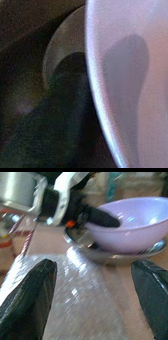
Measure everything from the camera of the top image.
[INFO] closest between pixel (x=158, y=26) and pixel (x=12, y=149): pixel (x=12, y=149)
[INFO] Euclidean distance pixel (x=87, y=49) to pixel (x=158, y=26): 2 inches
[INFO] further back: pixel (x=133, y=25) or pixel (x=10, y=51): pixel (x=10, y=51)
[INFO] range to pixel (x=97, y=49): 3 inches
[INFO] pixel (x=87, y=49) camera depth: 3 inches
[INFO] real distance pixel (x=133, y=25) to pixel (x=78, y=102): 2 inches
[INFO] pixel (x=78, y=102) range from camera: 3 inches
